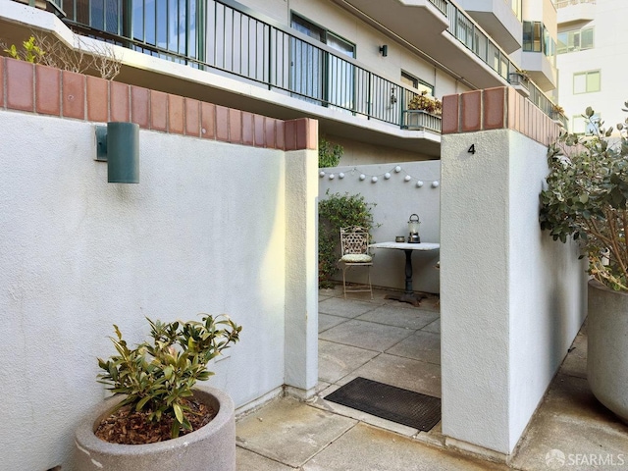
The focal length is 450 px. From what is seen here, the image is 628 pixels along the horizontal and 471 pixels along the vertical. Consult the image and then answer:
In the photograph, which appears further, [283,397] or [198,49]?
[198,49]

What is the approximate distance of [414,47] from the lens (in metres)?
13.1

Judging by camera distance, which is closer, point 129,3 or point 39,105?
point 39,105

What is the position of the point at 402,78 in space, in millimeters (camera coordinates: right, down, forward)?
(2599, -4581, 13156)

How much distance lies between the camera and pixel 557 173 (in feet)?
10.8

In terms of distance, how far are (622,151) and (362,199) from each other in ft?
17.5

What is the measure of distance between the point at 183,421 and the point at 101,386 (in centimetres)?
62

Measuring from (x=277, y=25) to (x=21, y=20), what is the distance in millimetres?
4581

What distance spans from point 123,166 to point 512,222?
2.13 metres

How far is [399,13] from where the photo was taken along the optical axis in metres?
10.9

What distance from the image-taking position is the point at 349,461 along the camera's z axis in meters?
2.64

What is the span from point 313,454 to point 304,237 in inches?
58.0

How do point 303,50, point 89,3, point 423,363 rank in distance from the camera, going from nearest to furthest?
point 423,363 → point 89,3 → point 303,50

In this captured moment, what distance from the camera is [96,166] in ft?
7.34

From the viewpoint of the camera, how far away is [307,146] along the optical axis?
3371 mm

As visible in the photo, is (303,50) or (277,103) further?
(303,50)

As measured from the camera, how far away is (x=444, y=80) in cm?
1546

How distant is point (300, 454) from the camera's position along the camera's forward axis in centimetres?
270

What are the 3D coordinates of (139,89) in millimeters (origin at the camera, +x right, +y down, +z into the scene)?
(-936, -783, 2416)

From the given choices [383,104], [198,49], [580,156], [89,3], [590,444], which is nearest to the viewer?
[590,444]

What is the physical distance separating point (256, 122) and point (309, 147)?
0.44 m

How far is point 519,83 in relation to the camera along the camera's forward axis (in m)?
18.8

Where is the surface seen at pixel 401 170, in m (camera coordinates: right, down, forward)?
(1.50, -1.12, 7.70)
